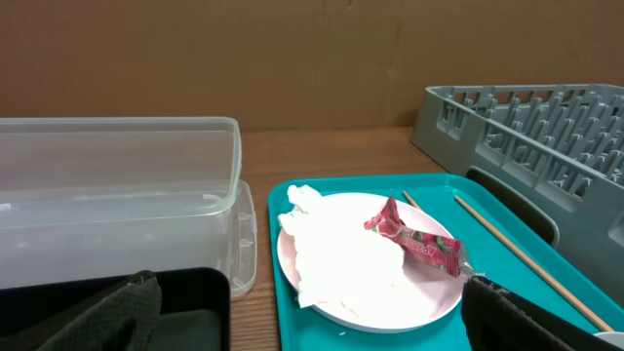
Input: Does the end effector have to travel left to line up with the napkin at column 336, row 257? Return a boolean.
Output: False
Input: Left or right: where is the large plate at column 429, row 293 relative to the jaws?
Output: Right
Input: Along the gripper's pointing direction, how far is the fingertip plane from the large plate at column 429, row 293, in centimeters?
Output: 15 centimeters
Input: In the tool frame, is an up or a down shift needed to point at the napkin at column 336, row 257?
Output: Down
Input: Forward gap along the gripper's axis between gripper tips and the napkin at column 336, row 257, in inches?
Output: 6 inches
